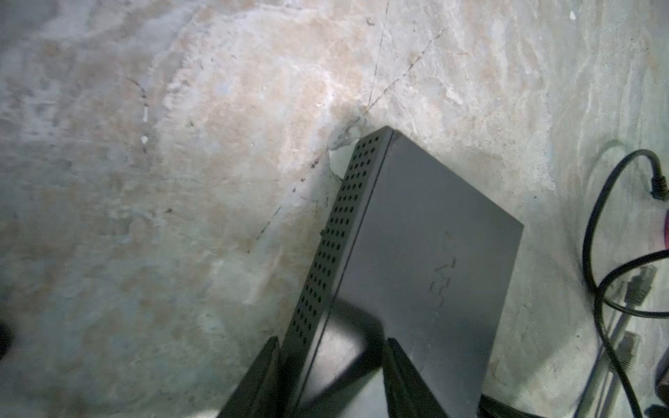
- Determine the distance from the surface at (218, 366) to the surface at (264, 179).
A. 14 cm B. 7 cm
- B
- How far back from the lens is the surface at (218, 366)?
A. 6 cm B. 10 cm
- B
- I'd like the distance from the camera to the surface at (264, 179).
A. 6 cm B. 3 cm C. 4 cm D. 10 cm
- D
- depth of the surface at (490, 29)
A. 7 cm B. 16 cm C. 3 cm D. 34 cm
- B
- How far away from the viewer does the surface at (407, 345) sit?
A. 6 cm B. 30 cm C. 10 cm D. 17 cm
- C
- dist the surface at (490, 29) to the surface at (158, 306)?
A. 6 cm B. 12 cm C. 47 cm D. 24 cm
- D
